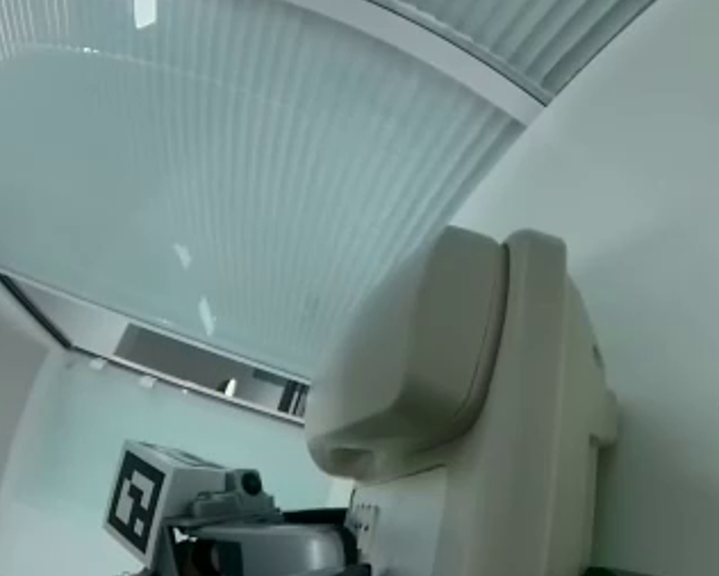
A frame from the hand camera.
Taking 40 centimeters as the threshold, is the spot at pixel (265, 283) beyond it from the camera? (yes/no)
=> yes
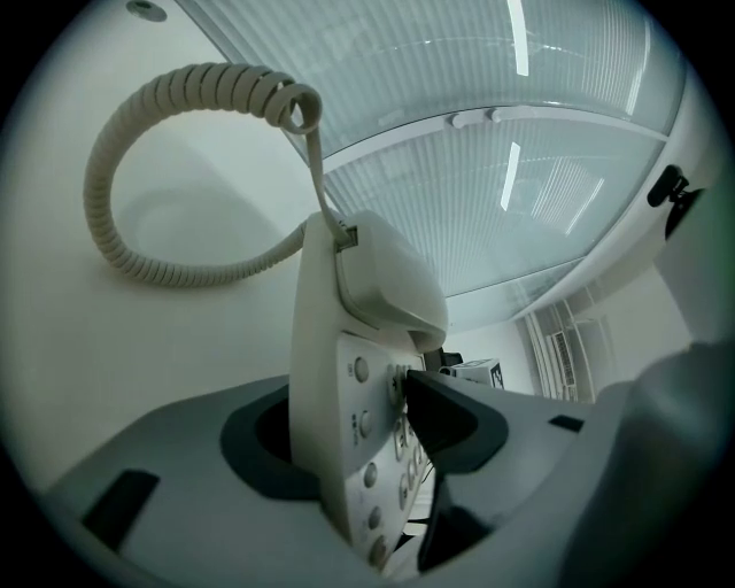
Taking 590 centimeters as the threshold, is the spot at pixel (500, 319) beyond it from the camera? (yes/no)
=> no
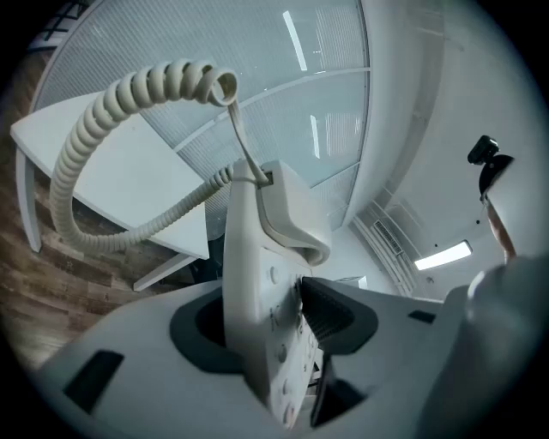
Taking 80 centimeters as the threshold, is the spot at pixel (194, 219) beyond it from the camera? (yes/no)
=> no
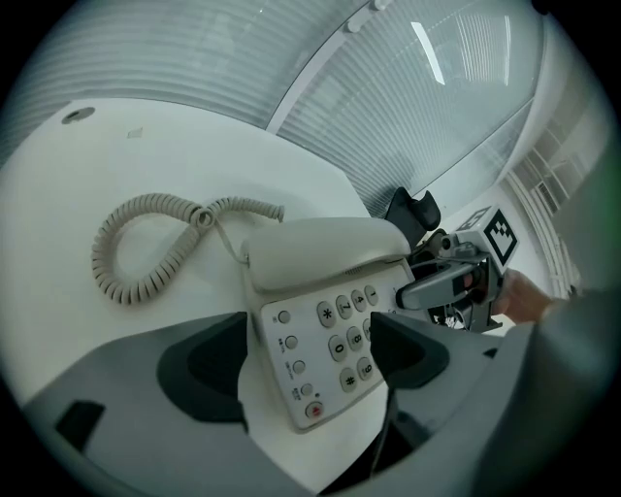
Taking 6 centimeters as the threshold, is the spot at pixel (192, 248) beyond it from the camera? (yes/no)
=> yes
